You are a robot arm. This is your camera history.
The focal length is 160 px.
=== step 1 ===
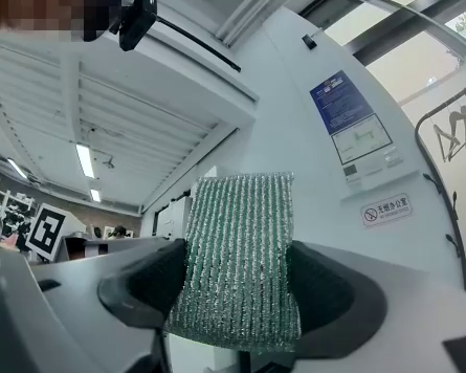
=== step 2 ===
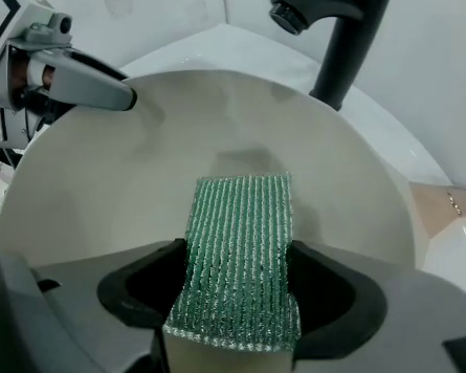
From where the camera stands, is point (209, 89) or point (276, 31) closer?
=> point (209, 89)
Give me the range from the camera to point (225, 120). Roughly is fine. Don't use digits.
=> eighteen centimetres
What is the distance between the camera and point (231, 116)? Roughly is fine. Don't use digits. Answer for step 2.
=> seventeen centimetres
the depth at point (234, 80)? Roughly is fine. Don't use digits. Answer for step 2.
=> sixteen centimetres
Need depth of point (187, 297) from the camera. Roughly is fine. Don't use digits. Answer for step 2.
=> eight centimetres
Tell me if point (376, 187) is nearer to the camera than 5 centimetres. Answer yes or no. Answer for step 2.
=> no
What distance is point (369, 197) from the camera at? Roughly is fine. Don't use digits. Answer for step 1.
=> sixty-seven centimetres
